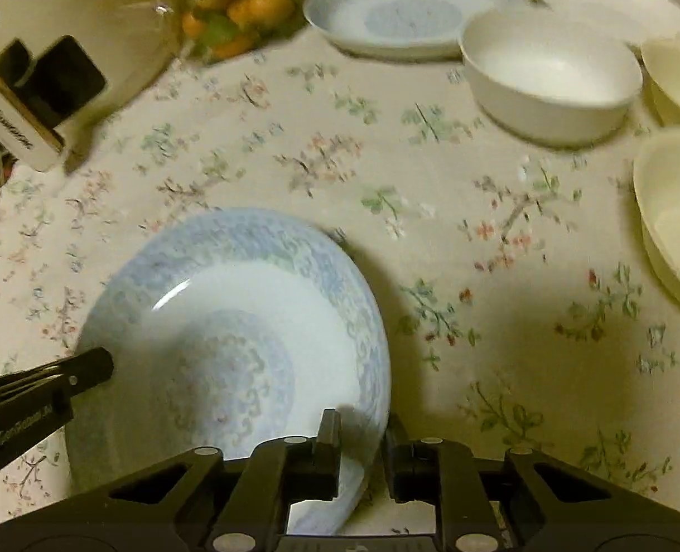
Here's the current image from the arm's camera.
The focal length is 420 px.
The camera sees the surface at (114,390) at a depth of 6.5 in.
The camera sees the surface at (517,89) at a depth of 6.5 in.
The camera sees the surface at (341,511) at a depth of 4.6 in.
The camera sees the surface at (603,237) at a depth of 6.7 in.
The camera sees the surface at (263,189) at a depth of 8.9 in.
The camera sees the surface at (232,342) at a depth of 6.6 in.
